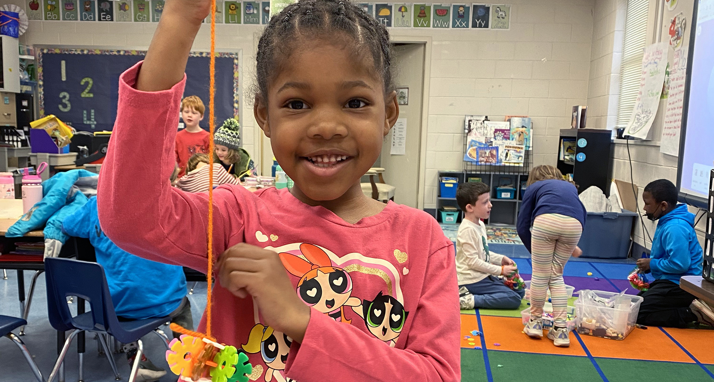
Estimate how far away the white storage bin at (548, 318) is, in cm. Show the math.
Edges: (521, 311), (576, 318)
Real size ~ 35.0 cm
Size in pixels = sqrt((576 - 521)**2 + (318 - 311)**2) = 55 px
Focal length ~ 540 px
Depth = focal length * real size / size in pixels = 540 * 35.0 / 55 = 343.6 cm
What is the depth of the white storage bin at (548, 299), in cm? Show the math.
Edges: (524, 290), (572, 293)
Real size ~ 35.9 cm
Size in pixels = sqrt((572 - 524)**2 + (293 - 290)**2) = 48 px
Depth = focal length * real size / size in pixels = 540 * 35.9 / 48 = 403.9 cm
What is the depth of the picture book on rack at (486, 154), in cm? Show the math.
Edges: (477, 155), (498, 155)
Real size ~ 27.9 cm
Size in pixels = 498 - 477 = 21 px
Depth = focal length * real size / size in pixels = 540 * 27.9 / 21 = 717.4 cm
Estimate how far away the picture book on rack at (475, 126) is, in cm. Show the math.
Edges: (464, 119), (487, 119)
Real size ~ 29.4 cm
Size in pixels = 487 - 464 = 23 px
Depth = focal length * real size / size in pixels = 540 * 29.4 / 23 = 690.3 cm
